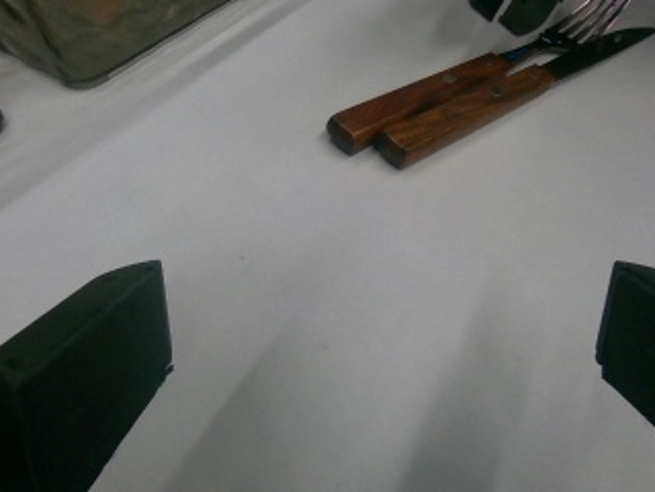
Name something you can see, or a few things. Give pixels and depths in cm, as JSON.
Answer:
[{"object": "handles", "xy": [420, 97], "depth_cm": 19.0}]

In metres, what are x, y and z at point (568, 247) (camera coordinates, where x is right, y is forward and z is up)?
(0.089, 0.161, 0.000)

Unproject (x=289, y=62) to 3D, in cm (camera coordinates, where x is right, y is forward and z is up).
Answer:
(-1.8, 21.6, 8.9)

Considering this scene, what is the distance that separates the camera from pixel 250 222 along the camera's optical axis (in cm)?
15.6

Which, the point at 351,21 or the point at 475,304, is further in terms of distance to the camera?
the point at 351,21

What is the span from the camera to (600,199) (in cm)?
17.7

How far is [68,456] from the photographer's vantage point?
0.205 ft

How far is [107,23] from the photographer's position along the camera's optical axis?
18.0 cm

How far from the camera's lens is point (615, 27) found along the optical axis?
263mm

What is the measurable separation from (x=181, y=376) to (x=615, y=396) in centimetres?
12.6

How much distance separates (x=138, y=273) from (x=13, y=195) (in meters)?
0.106

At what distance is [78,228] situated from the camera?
0.488 ft

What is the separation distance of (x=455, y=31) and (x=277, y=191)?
0.157 meters

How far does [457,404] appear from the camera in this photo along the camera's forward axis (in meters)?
0.124

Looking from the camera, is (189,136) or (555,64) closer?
(189,136)

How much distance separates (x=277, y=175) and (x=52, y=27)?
9.9 cm

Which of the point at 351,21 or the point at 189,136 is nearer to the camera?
the point at 189,136

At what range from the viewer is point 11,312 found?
130mm
